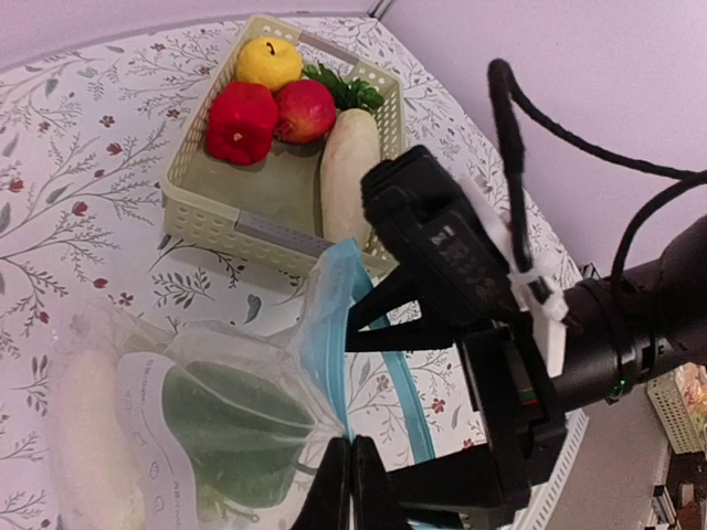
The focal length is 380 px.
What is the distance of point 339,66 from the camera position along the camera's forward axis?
54.2cm

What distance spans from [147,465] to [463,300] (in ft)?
0.806

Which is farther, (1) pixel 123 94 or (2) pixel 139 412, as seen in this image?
(1) pixel 123 94

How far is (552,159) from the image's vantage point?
25.96 inches

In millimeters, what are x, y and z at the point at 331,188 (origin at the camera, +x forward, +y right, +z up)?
(358, -17, 69)

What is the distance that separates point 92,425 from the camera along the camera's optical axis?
211mm

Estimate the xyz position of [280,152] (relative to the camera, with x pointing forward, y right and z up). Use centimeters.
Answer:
(40.3, -7.8, 11.9)

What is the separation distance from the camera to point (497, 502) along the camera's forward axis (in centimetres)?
9.4

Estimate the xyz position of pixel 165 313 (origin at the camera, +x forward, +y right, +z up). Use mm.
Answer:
(282, -151, -43)

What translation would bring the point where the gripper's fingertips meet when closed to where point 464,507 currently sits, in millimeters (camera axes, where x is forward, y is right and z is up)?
(6, 36, -28)

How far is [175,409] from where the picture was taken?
239 millimetres

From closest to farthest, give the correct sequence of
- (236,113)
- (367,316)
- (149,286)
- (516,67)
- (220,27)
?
(367,316), (149,286), (236,113), (220,27), (516,67)

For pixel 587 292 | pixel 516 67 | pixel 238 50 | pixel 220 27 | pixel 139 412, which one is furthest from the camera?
pixel 516 67

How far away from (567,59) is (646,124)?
18.9 centimetres

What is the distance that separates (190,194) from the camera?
244 mm

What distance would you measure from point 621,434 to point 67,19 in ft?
3.554

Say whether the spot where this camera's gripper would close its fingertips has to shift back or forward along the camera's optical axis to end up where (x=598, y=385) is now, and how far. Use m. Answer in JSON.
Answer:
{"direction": "forward", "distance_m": 0.036}

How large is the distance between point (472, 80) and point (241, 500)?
79.7cm

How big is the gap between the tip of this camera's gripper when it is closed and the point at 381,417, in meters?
0.264

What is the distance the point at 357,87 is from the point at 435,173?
395mm

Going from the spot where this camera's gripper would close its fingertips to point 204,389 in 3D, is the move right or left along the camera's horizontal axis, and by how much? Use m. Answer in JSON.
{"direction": "left", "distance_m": 0.109}

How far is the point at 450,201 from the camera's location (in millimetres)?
96

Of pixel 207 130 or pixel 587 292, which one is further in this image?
pixel 207 130

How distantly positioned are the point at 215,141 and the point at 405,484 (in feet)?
1.094

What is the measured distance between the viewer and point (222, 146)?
0.344m

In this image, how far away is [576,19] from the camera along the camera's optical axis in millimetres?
496

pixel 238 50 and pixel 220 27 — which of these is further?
pixel 220 27
